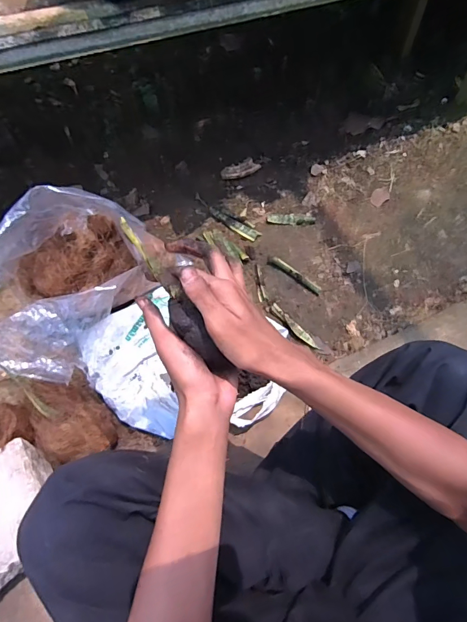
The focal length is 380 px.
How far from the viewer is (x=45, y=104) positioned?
4.247 ft

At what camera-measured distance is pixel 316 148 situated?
1215 mm

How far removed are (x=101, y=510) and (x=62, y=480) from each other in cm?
4.7

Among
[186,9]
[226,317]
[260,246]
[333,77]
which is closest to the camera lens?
[226,317]

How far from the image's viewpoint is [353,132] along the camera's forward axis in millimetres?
1255

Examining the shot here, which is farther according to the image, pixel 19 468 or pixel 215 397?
pixel 19 468

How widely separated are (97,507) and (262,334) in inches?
8.43

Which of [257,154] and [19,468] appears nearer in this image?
[19,468]

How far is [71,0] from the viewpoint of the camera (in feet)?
2.47

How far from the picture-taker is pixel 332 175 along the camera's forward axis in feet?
3.52

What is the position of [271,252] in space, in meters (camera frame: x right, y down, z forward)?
(0.097, -0.139, 0.924)

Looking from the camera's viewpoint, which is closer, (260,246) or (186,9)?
(186,9)

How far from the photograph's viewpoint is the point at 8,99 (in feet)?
4.38

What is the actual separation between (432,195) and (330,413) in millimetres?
873

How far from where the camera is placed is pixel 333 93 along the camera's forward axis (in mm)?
1366

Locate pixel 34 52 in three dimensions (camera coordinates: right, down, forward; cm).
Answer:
(-32.7, -42.9, 69.2)

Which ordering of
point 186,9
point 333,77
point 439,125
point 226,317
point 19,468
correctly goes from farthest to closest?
point 333,77 → point 439,125 → point 186,9 → point 19,468 → point 226,317

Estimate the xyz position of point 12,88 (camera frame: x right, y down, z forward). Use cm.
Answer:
(-72.7, -73.4, 137.7)

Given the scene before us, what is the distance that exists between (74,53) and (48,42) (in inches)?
1.55

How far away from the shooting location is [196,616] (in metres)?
0.32

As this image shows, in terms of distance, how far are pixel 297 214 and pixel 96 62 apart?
982 mm

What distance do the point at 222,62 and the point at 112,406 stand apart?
124.2 centimetres

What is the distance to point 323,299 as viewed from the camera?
0.86 metres
